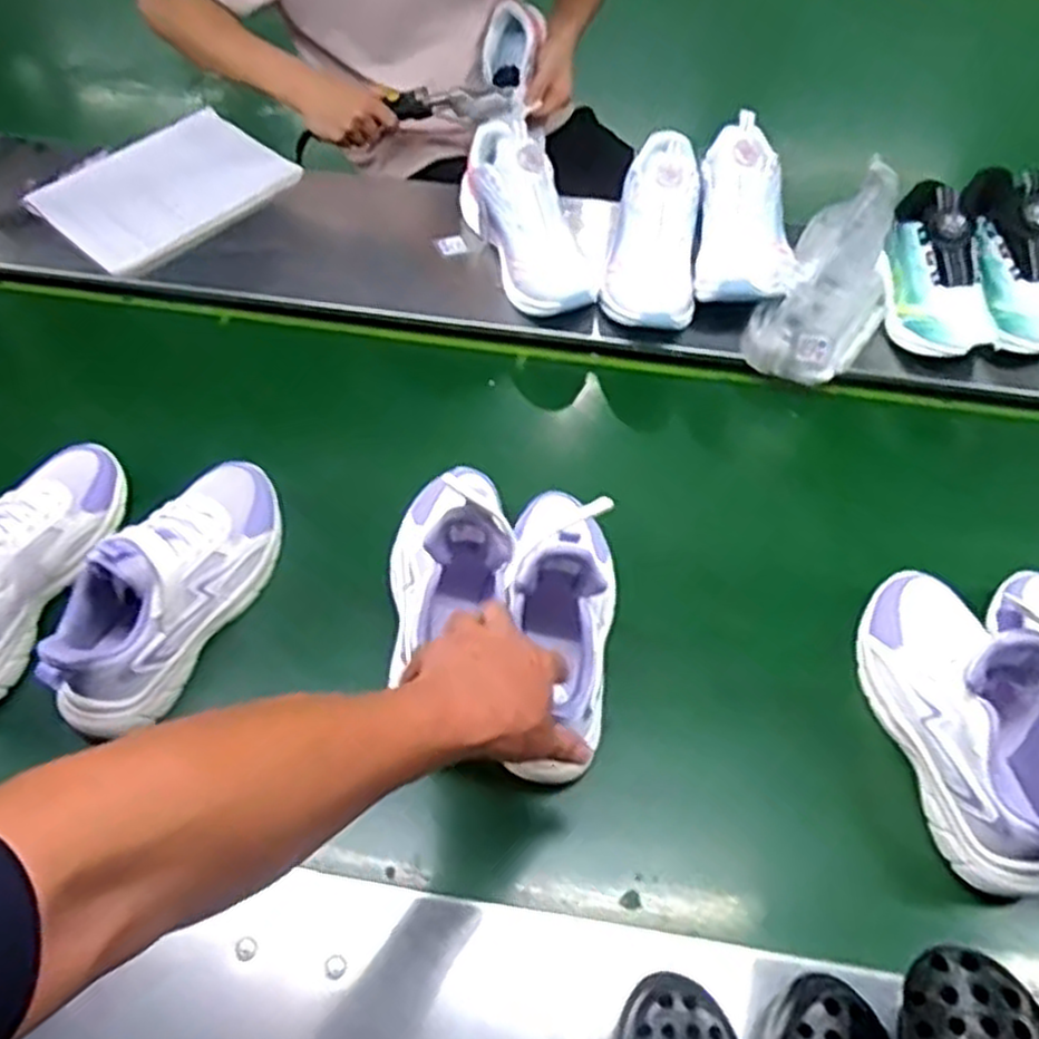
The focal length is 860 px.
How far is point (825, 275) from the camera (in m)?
0.84
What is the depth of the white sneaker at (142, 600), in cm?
69.6
